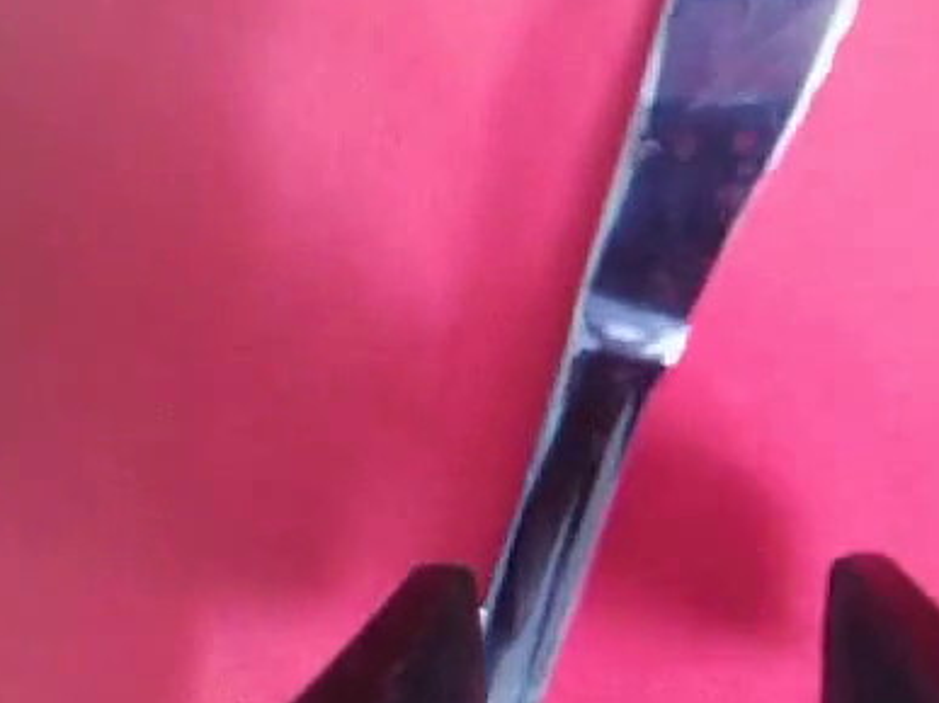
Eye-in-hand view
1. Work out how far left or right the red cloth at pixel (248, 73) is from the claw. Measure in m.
Something like 0.04 metres left.
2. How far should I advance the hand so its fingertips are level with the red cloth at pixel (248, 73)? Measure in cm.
Roughly 2 centimetres.
